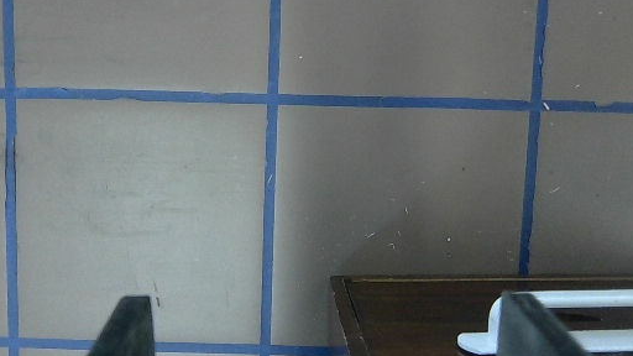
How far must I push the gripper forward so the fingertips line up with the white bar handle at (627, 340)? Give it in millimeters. Around 181 millimeters
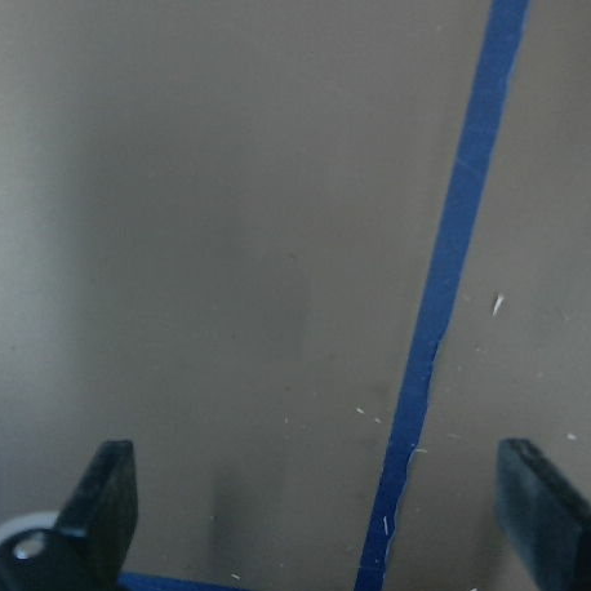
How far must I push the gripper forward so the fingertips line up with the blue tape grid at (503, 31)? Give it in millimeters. Around 24 millimeters
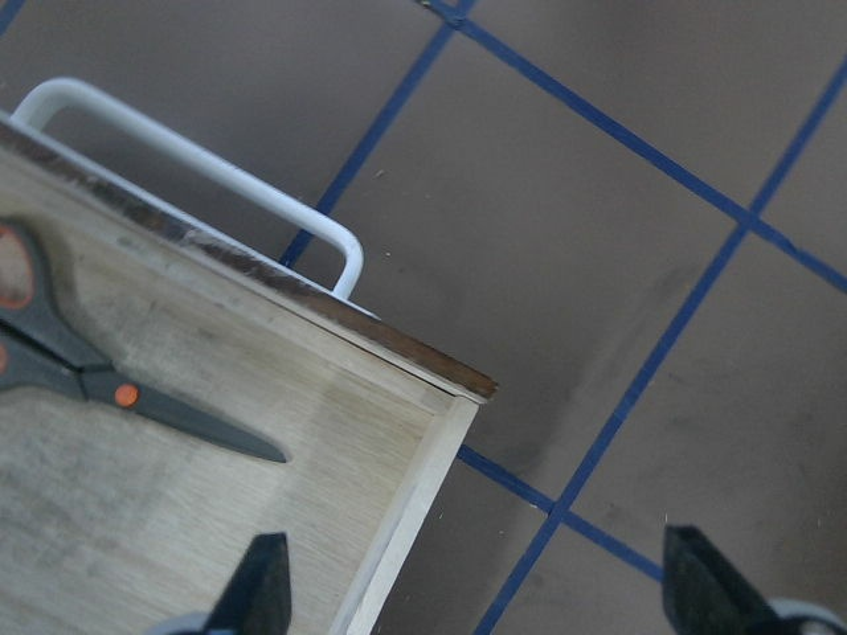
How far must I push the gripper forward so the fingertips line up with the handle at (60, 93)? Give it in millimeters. Around 121 millimeters
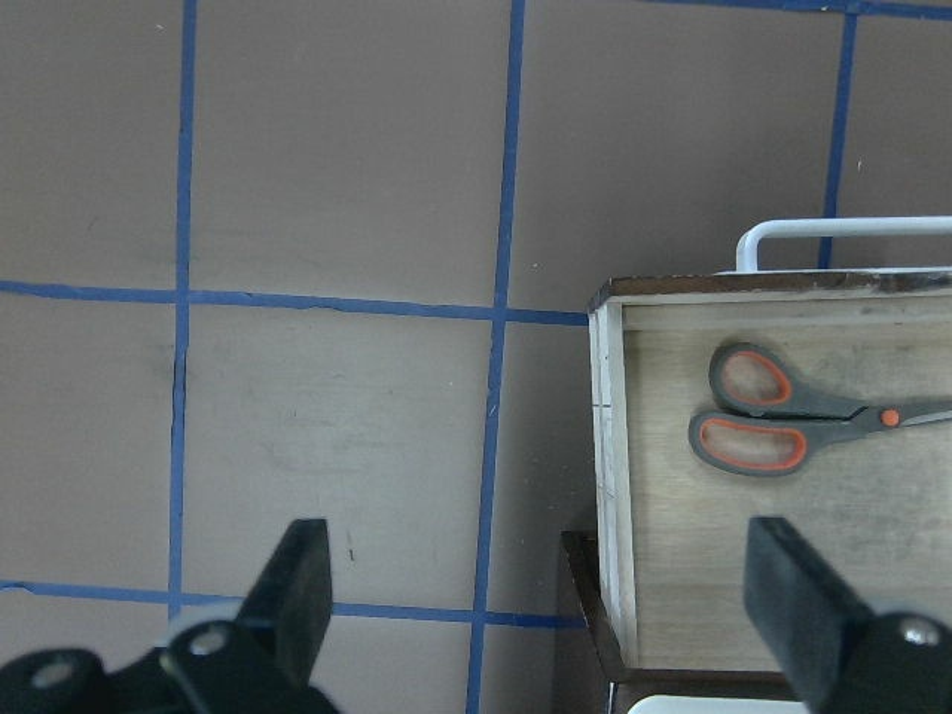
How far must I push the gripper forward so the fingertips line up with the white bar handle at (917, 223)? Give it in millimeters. Around 254 millimeters
